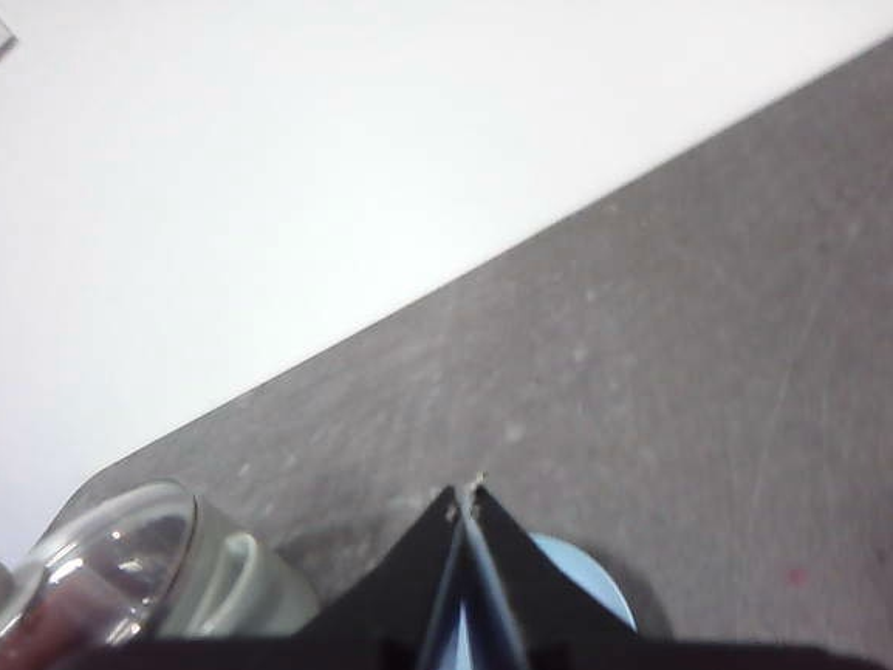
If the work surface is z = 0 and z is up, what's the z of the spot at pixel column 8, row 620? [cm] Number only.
16.7
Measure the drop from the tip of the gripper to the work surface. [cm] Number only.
21.9
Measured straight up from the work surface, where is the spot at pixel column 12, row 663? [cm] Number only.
14.5
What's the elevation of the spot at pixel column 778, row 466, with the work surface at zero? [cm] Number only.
0.0
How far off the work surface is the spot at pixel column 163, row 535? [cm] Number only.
10.9
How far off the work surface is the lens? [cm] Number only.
29.9
